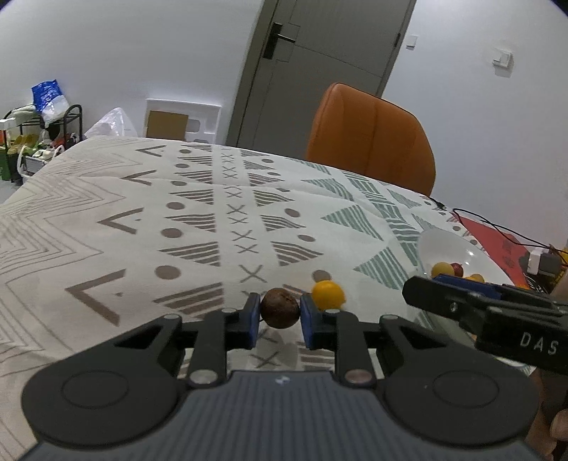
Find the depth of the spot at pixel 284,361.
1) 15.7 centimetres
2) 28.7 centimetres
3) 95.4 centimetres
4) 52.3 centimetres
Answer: 1
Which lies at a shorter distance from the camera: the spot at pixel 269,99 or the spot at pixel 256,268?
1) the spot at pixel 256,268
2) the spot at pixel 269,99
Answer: 1
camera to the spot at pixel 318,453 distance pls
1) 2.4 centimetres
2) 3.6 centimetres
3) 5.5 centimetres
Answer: 2
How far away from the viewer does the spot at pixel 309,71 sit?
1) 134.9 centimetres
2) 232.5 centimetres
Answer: 1
